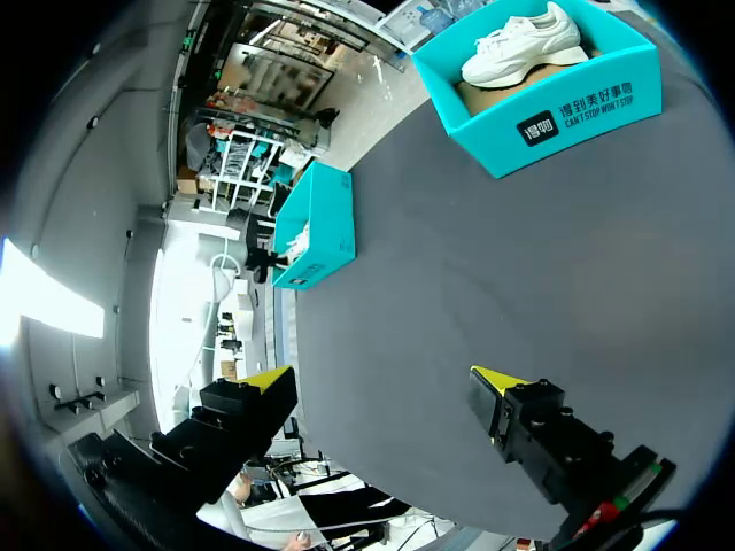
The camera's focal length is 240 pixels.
Operator: Give the range difference of the spot at pixel column 304, row 140 relative to the spot at pixel column 569, row 371. Round it.
Robot: Relative to the camera, the spot at pixel column 304, row 140 is deeper than the spot at pixel column 569, row 371 by 2.5 m.
Operator: From where the camera stands, is the spot at pixel column 447, row 372 or the spot at pixel column 295, row 122 closer?
Robot: Comparing how far the spot at pixel column 447, row 372 and the spot at pixel column 295, row 122 are from the camera, the nearer is the spot at pixel column 447, row 372.
Operator: What depth would a depth sensor at the camera report for the spot at pixel column 214, row 154? Round it.
Robot: Looking through the camera, the spot at pixel column 214, row 154 is about 2.6 m away.
Operator: What's nearer the camera in this picture, the spot at pixel column 532, row 167 or the spot at pixel column 310, row 113?
Robot: Of the spot at pixel column 532, row 167 and the spot at pixel column 310, row 113, nearest the camera position is the spot at pixel column 532, row 167.
